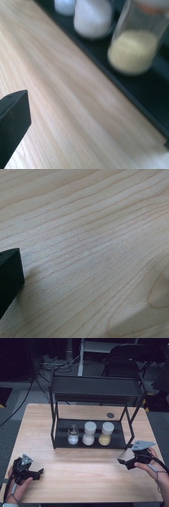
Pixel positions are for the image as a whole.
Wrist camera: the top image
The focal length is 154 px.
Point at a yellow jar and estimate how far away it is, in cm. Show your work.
Position in the image: (133, 42)
Endpoints: (119, 19), (161, 41)
Size in pixels = √((161 − 119)² + (41 − 19)²) = 47 px
Actual size ≈ 5.5 cm
Depth = focal length × actual size ÷ size in pixels = 154 × 5.5 ÷ 47 = 18.0 cm
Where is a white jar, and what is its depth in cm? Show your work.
Position in the image: (93, 17)
Endpoints: (73, 20), (112, 20)
Size in pixels = 112 − 73 = 39 px
Actual size ≈ 6.0 cm
Depth = focal length × actual size ÷ size in pixels = 154 × 6.0 ÷ 39 = 23.7 cm
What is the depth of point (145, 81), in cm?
21.5
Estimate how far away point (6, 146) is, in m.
0.067
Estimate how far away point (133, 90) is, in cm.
20.5
